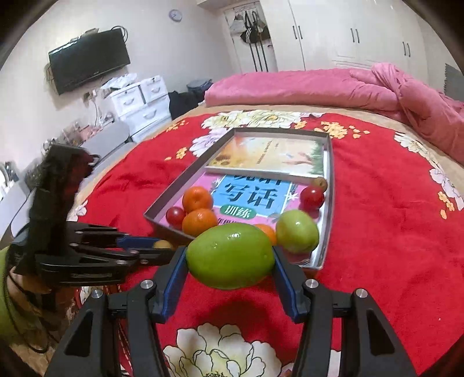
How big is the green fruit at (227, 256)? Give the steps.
Actual size ≈ 5.2 cm
Opposite edges: (187, 265), (271, 248)
Size in pixels = √((271 − 187)² + (265 − 248)²) = 86 px
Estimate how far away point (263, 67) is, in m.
2.52
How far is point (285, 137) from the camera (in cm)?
35.6
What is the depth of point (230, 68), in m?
2.69
